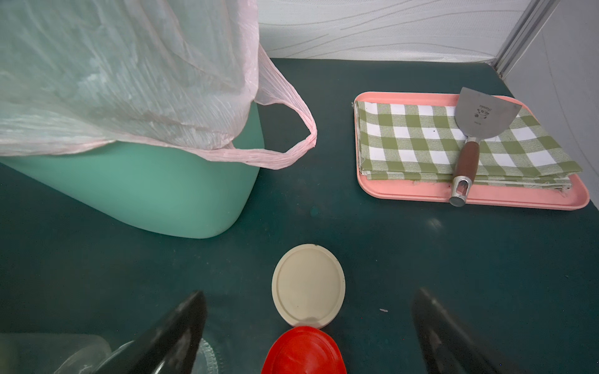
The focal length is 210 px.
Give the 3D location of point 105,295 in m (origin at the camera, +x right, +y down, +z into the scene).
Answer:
(-0.236, 0.124, 0.245)

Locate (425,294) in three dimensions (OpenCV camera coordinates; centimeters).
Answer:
(5.0, 4.5, 8.9)

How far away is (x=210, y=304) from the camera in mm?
238

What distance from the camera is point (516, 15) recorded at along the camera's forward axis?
0.437 meters

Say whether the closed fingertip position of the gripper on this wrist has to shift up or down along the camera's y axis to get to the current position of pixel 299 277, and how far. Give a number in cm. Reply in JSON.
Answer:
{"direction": "down", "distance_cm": 4.9}

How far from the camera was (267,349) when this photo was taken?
0.702 ft

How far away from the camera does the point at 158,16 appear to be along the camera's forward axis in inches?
4.31

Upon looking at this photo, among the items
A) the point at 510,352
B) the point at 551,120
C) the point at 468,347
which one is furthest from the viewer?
the point at 551,120

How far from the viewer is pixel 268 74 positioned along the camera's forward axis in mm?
227

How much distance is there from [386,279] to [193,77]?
262 mm

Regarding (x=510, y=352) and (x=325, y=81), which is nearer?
(x=510, y=352)

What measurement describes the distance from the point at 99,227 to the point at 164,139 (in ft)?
0.859

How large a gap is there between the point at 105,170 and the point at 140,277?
6.57 inches

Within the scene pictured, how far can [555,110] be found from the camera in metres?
0.397

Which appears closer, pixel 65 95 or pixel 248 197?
pixel 65 95

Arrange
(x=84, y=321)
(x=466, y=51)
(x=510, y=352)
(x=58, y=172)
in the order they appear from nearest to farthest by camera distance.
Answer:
1. (x=58, y=172)
2. (x=510, y=352)
3. (x=84, y=321)
4. (x=466, y=51)

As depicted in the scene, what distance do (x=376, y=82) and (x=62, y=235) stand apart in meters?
0.579

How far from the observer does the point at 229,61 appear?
6.48 inches

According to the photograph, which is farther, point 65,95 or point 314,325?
point 314,325

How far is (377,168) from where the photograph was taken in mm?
319

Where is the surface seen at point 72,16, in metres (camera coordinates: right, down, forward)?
(-0.097, -0.064, 0.087)

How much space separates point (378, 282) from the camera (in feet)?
0.798

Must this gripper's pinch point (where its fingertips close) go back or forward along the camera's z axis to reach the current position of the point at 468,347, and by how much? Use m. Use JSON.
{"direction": "back", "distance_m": 0.030}

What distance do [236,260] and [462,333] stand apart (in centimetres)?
24.2

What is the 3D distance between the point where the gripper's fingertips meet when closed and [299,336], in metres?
0.134

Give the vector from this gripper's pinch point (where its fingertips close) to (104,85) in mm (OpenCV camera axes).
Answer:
(-101, -95, 8)

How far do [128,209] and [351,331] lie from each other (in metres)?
0.252
